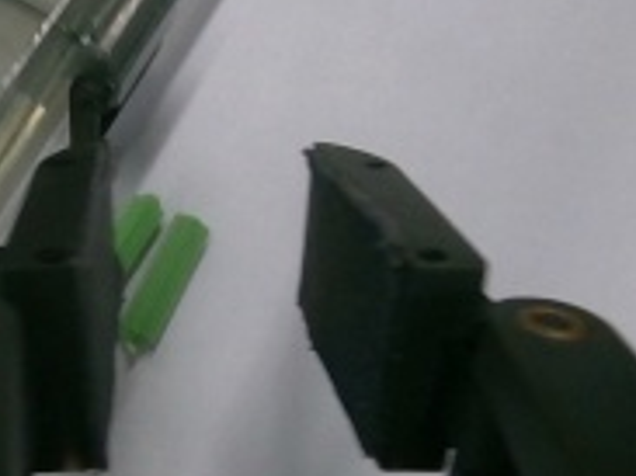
Tell me the distance from the viewpoint to the spot at pixel <311, 422>. -> approx. 13.7 cm
Tell me the distance from the viewpoint to the spot at pixel <19, 373>. -> approx. 6.6 cm
Tell me the distance from the viewpoint to the spot at pixel <283, 446>. -> approx. 13.4 cm
Tell me the distance from the viewpoint to the spot at pixel <74, 95>. -> approx. 11.3 cm
Tell me the distance from the viewpoint to the spot at pixel <578, 276>. -> approx. 16.4 cm
Tell me the distance from the viewpoint to the spot at pixel <498, 154>. -> approx. 16.7 cm
Estimate how far from the lens the spot at pixel <154, 241> is. -> approx. 13.6 cm
Give the 3D distance separating the spot at pixel <498, 154> and the spot at pixel <154, 241>. -> approx. 7.5 cm
